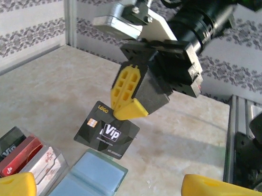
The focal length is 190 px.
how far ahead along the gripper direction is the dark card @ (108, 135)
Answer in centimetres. 13.0
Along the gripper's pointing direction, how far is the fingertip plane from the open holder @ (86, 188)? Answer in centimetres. 18.7
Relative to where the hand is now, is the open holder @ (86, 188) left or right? left
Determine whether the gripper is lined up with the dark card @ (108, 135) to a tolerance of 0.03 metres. No.
